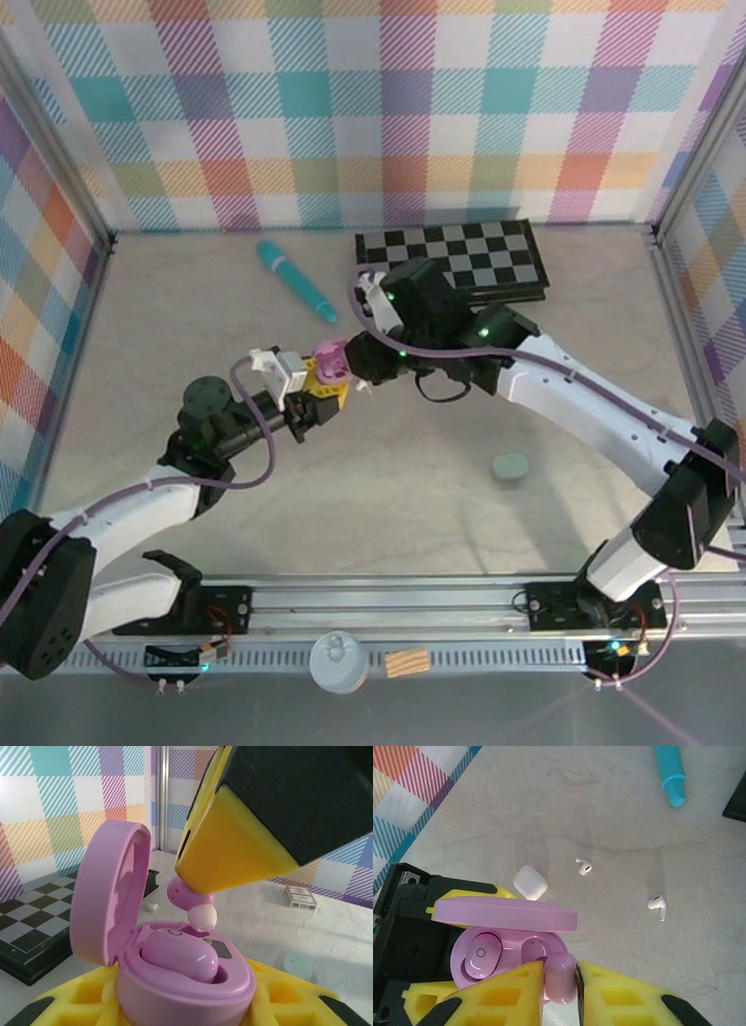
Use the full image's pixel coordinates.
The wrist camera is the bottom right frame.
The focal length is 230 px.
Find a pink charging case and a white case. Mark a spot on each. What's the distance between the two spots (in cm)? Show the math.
Pink charging case: pixel (460, 947), depth ≈ 11.0 cm
White case: pixel (530, 882), depth ≈ 36.9 cm
Offset in the image plane ≈ 3.7 cm
Depth offset = 36.9 − 11.0 = 25.9 cm
Total distance = √(offset in the image plane² + depth offset²) = √(3.7² + 25.9²) = 26.2 cm
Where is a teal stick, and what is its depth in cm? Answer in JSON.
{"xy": [669, 775], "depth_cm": 32.7}
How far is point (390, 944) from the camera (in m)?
0.12
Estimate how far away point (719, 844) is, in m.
0.31
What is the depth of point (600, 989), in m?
0.07
